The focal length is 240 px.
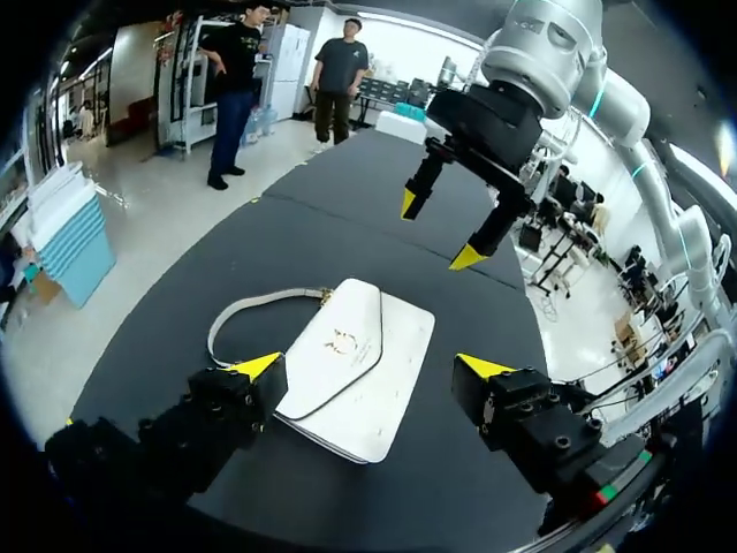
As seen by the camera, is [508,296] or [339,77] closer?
[508,296]

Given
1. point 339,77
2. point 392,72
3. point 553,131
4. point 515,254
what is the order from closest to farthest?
point 515,254 → point 553,131 → point 339,77 → point 392,72

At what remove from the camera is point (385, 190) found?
0.697 metres

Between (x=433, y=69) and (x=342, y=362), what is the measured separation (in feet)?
19.087

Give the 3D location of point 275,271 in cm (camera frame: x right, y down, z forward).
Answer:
(-14.9, -0.5, 37.4)

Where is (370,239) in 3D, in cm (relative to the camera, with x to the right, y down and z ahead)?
(0.4, -7.3, 50.0)

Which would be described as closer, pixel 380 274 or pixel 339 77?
pixel 380 274

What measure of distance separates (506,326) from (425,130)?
1.439m

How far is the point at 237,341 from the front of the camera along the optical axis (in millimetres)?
275

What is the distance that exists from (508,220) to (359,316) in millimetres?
197

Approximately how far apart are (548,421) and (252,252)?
431 mm

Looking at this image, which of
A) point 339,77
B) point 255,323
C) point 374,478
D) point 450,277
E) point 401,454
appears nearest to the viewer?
point 374,478

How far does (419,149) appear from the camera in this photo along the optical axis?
1.276 meters

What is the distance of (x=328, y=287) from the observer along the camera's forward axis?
381 mm

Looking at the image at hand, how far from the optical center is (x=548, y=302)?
2.091m

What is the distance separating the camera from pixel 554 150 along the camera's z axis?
141.7cm

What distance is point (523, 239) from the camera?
6.598 feet

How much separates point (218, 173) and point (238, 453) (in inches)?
98.97

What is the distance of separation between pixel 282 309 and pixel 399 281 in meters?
0.208

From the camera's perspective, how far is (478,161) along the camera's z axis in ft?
0.670

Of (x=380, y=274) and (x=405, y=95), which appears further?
(x=405, y=95)

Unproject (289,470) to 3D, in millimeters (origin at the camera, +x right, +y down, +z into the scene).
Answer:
(-83, 207, 186)

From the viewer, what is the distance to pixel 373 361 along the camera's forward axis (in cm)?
24.9
